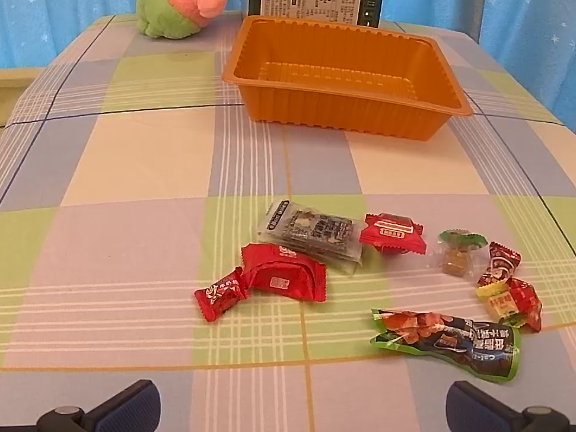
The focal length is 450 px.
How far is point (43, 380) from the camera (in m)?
0.27
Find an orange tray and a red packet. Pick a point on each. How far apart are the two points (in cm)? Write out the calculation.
Orange tray: pixel (297, 71), depth ≈ 57.2 cm
Red packet: pixel (277, 269), depth ≈ 32.1 cm
Gap across the image ≈ 28.0 cm
Depth gap = 57.2 − 32.1 = 25.1 cm
Distance = √(gap across the image² + depth gap²) = √(28.0² + 25.1²) = 37.6 cm
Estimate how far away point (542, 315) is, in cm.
34.5
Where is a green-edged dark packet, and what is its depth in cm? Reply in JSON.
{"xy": [485, 350], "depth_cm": 29.7}
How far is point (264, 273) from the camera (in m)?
0.32
